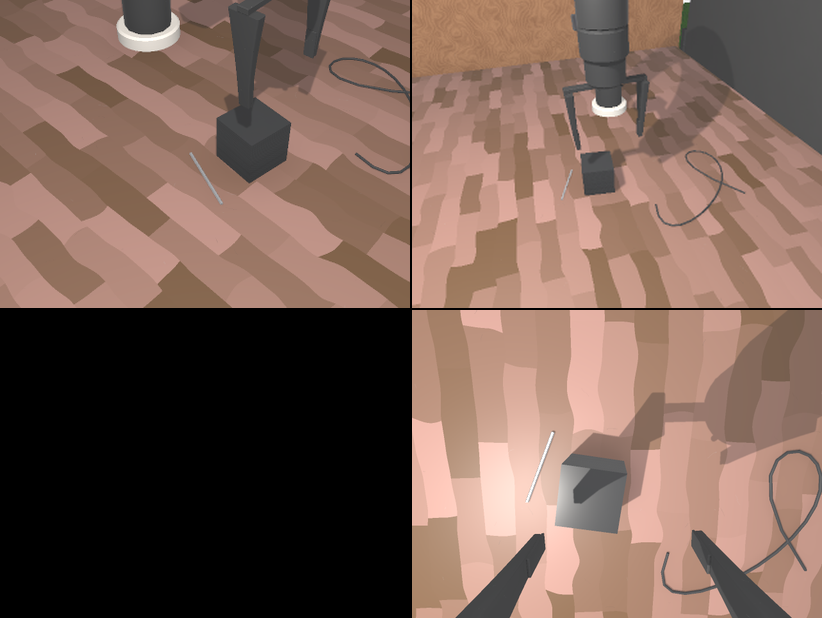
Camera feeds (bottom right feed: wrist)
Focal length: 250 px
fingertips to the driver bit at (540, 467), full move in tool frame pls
8.0 cm left, 2.9 cm up and 9.7 cm forward
